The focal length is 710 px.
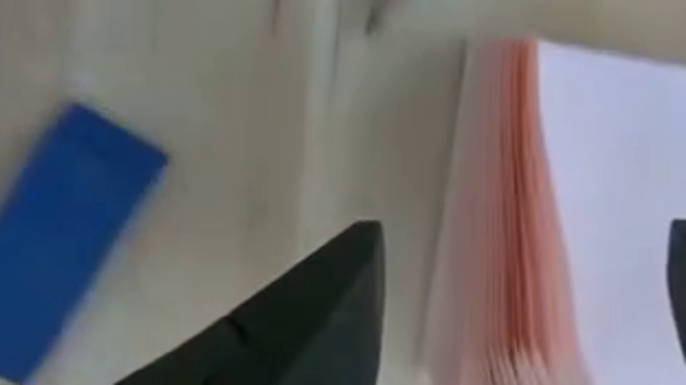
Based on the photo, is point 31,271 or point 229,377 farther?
point 31,271

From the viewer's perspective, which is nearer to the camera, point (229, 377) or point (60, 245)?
point (229, 377)

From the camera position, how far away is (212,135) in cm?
14.7

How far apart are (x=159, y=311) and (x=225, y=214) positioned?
0.075ft

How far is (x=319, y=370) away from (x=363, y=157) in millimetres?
79

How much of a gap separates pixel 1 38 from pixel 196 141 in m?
0.039

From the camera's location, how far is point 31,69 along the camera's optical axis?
0.144 meters

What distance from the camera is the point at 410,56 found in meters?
0.144

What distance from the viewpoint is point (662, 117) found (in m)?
0.142

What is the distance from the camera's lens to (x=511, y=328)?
5.24 inches

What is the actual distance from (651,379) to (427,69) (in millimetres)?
84

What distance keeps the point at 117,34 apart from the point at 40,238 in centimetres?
4.1

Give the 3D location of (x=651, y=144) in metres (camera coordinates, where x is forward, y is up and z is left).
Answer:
(0.143, 0.010, -0.065)

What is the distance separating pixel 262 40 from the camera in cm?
14.4

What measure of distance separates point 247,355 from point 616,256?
4.07 inches

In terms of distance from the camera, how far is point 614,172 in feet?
0.472

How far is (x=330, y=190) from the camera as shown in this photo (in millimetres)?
149

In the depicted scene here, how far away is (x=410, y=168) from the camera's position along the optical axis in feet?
0.486

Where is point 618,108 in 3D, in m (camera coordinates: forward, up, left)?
(0.142, 0.017, -0.057)

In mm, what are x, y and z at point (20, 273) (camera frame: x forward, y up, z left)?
(147, -14, 58)
